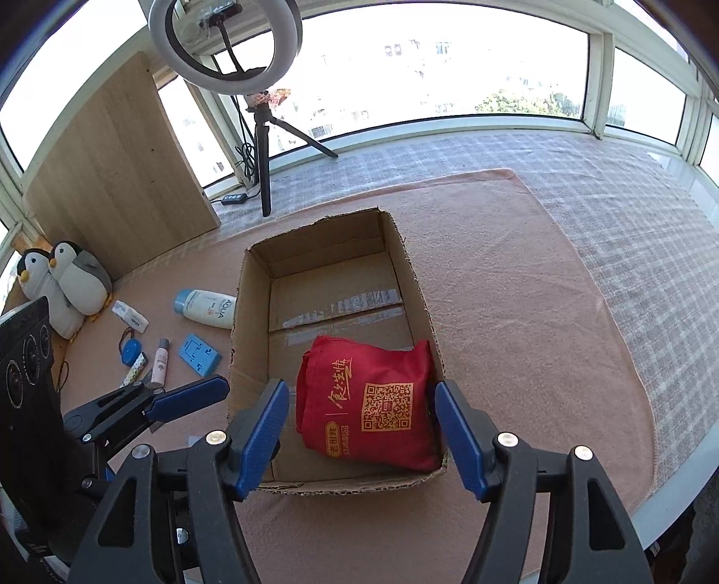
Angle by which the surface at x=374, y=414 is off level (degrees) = 13
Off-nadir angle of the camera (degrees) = 37
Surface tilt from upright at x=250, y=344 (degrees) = 5
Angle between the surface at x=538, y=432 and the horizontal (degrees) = 0
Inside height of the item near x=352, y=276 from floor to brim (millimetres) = 57
